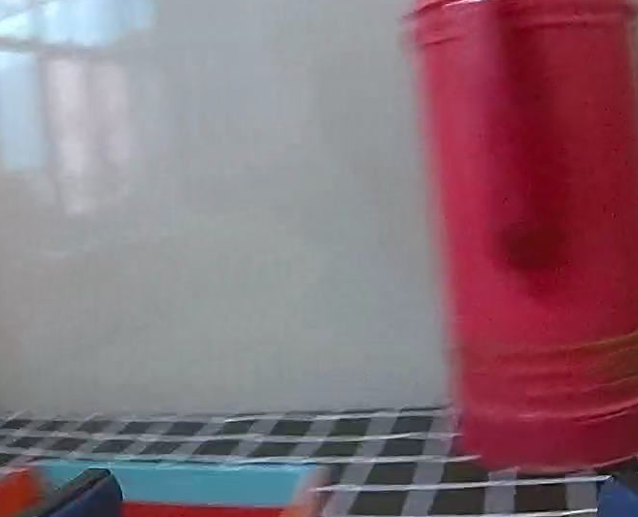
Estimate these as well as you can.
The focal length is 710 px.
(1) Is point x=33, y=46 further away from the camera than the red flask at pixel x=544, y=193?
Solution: yes
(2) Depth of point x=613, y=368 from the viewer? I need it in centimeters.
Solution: roughly 39.2 cm
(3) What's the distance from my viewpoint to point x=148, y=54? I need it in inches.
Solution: roughly 23.7 in
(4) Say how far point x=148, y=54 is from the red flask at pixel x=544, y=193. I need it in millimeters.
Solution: roughly 379 mm
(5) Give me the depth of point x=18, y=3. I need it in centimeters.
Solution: roughly 63.6 cm
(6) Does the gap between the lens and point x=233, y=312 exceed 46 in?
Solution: no
